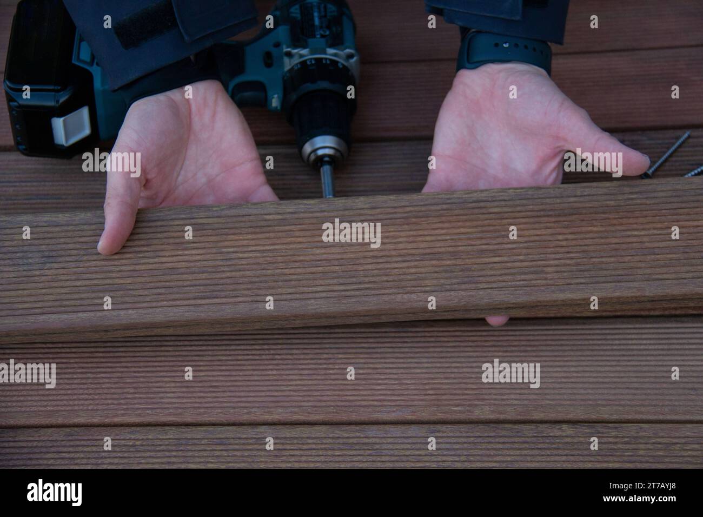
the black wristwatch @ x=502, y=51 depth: 0.58m
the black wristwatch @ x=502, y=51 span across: 0.02m
